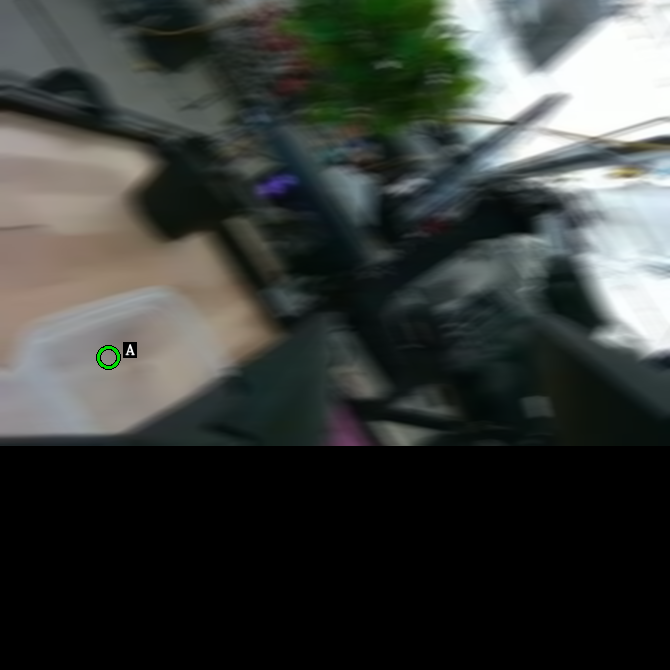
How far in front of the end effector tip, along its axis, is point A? 21.3 cm
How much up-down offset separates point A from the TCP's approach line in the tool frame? 14.2 cm down
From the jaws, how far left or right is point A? 21.4 cm to the left
